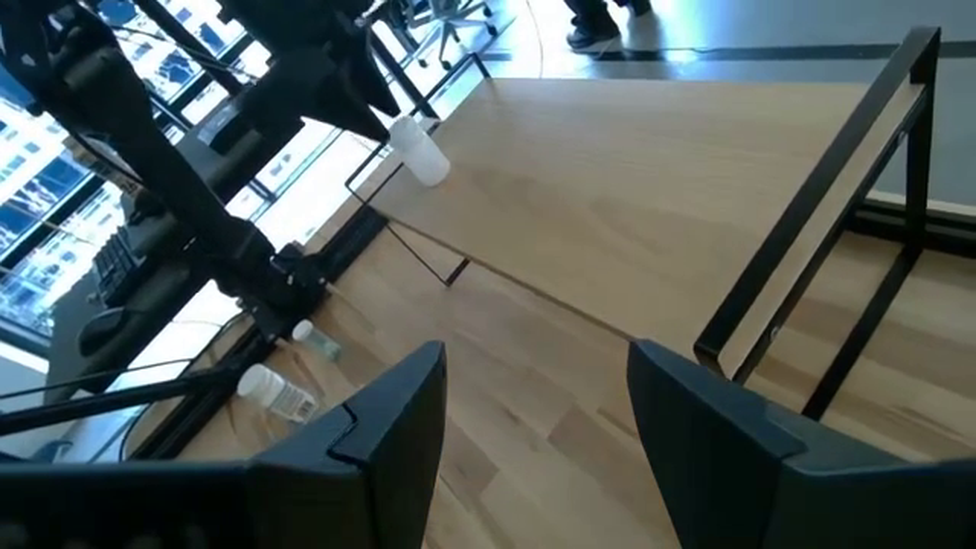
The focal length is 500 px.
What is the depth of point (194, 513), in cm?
3.5
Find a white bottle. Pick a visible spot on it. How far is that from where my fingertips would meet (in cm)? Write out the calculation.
Where the fingertips would meet: at (547, 359), depth ≈ 10.9 cm
White bottle: at (424, 160), depth ≈ 44.7 cm
Ahead = object depth − fingertip depth = 44.7 − 10.9 = 33.8 cm
Right of the fingertips ≈ -7.8 cm
Down from the fingertips ≈ -12.2 cm
Straight-line distance = √(ahead² + right² + down²) = √(33.8² + (-7.8)² + (-12.2)²) = 36.8 cm
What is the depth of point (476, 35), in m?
3.451
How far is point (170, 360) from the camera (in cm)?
88.8
